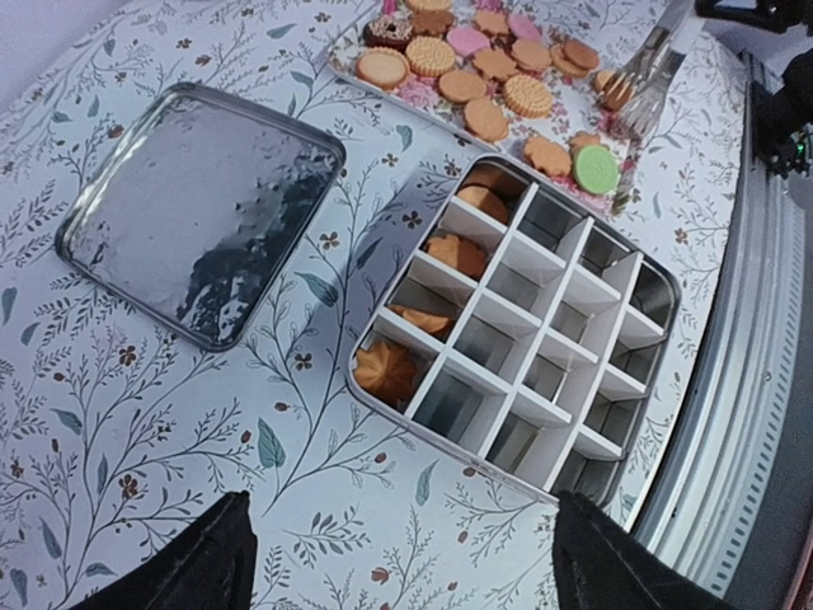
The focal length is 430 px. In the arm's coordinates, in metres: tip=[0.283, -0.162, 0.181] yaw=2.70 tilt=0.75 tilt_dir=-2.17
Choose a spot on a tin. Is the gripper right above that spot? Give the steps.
Tin: pixel (515, 320)
Spot straight below the gripper: (364, 460)
Offset right in the image ~ 0.089 m
Offset up in the image ~ 0.085 m
Image right, in the arm's axes = (cos(yaw), sin(yaw)) = (cos(2.70), sin(2.70)) = (-0.904, 0.427)
Image up, in the arm's axes = (-sin(yaw), cos(yaw)) = (-0.427, -0.904)
Move = offset right * image right + offset up * image up = 0.089 * (-0.904, 0.427) + 0.085 * (-0.427, -0.904) = (-0.117, -0.039) m
Goal = tip + move = (0.283, -0.162) + (-0.117, -0.039) = (0.166, -0.201) m
Length of the move = sqrt((-0.117)**2 + (-0.039)**2) = 0.123 m
Lined up (within 0.02 m)? 0.123 >= 0.02, so no
